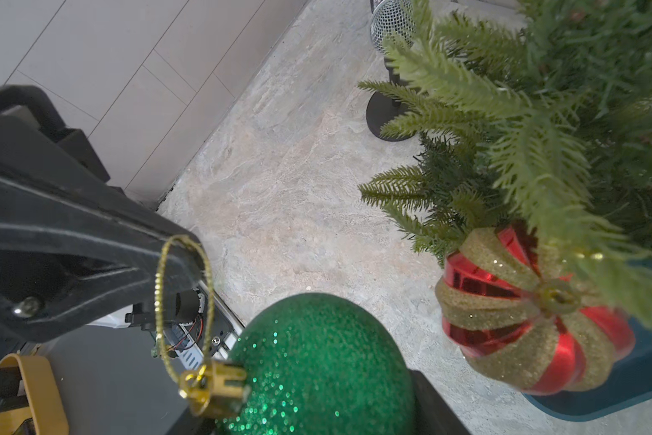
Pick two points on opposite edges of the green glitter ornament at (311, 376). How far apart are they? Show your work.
True size ≈ 4.2 cm
Endpoints: (247, 376), (409, 376)
Size in the image = 409 − 247 = 162 px
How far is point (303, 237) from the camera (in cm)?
54.0
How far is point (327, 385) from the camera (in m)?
0.066
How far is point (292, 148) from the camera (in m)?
0.604
